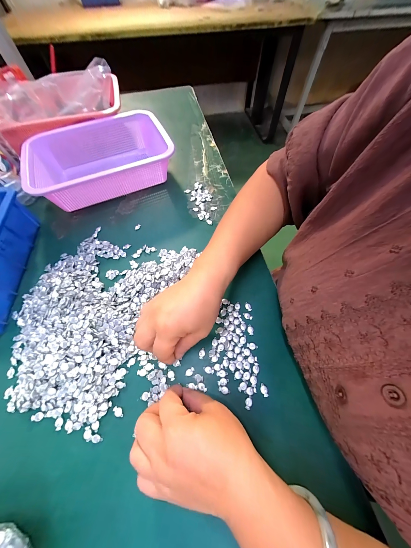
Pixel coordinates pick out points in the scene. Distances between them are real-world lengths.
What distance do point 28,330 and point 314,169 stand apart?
16.43 inches

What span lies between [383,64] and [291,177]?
9.8 cm

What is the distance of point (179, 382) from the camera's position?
24.6 centimetres

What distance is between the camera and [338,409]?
0.553ft

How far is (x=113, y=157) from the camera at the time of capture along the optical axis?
45.3cm

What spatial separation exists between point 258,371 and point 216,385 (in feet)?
0.180

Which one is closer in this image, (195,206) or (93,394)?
(93,394)

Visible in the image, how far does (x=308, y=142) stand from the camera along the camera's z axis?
0.210 meters

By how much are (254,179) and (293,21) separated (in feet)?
5.091

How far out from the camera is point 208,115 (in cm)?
199.2

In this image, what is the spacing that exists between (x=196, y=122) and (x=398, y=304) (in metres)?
0.600

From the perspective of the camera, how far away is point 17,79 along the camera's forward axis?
43.1 cm

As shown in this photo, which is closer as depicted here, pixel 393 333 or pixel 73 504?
pixel 393 333

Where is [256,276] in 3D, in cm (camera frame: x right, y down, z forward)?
(8.0, 0.5, 30.8)

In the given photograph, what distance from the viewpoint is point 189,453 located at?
152mm

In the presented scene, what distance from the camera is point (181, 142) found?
1.620 ft

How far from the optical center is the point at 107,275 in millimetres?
320

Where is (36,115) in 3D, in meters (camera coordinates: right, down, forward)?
(-0.421, -0.396, 0.488)

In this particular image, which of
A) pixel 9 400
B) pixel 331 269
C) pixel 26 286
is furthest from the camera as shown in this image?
pixel 26 286

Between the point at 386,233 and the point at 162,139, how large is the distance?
15.41 inches

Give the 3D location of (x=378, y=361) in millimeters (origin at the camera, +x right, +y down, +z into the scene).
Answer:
(131, 66, 148)

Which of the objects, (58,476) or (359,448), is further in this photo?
(58,476)

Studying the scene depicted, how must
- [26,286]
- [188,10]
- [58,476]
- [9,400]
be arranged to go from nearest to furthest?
[58,476]
[9,400]
[26,286]
[188,10]
